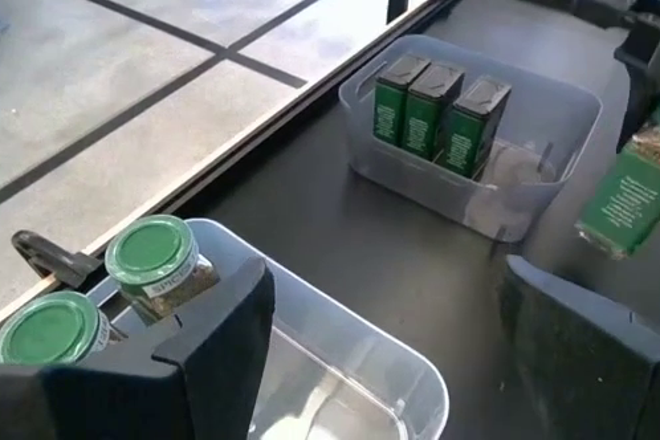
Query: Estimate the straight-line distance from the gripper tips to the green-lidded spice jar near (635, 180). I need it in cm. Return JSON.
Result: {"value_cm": 23.5}
